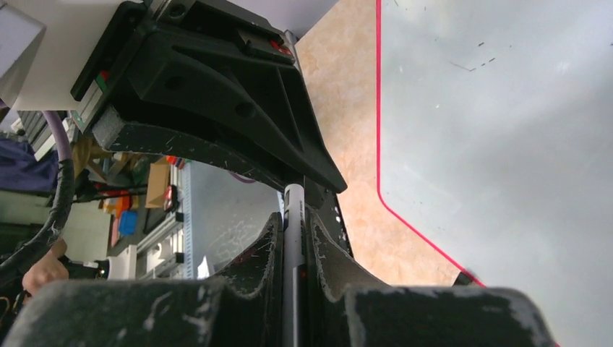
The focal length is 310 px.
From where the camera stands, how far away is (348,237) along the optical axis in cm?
50.3

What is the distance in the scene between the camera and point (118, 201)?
3.57 metres

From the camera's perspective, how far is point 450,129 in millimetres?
278

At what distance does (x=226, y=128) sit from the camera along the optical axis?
0.498 feet

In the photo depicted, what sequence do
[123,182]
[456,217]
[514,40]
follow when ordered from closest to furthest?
[514,40], [456,217], [123,182]

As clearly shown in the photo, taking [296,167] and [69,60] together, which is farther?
[296,167]

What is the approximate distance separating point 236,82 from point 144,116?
1.55 inches

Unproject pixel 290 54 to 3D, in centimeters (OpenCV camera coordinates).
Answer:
(-0.9, -6.9, 17.6)

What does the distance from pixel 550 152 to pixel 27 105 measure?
288 mm

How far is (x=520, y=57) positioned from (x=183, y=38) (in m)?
0.21

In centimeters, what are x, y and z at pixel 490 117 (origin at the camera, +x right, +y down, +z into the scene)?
(14.1, -4.5, 23.8)

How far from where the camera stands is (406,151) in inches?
13.62

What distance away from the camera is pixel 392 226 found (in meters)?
0.46

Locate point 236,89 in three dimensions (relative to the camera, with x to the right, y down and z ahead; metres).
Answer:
(-0.029, -0.035, 0.127)

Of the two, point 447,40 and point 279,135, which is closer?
point 279,135

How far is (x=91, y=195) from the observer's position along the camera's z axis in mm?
2929

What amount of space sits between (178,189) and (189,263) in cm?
25.4

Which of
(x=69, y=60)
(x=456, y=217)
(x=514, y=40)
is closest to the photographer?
(x=69, y=60)

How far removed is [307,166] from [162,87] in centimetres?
8.0

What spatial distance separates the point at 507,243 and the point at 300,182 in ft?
0.73

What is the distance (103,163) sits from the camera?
3526mm

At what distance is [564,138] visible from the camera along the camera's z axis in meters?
0.20

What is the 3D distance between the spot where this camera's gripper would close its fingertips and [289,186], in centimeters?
2.0

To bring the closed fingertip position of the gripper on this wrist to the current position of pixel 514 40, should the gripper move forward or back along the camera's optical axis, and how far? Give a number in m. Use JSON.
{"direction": "forward", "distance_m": 0.052}

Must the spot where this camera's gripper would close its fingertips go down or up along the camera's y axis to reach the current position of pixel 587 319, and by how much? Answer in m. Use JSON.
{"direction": "down", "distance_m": 0.093}

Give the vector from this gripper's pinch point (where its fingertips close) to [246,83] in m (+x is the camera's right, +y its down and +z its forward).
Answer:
(-0.026, -0.067, 0.007)
